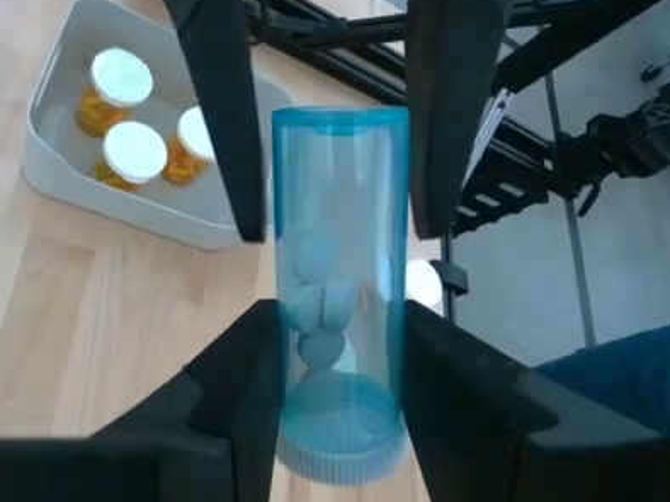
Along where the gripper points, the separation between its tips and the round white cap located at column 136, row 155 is 28.7 centimeters.
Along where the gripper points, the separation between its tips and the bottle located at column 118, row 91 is 31.1 centimeters.
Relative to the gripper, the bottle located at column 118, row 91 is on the left.
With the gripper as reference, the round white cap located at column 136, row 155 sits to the left.
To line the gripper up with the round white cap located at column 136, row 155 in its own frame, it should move 11.9 centimeters to the left and 2.7 centimeters down.
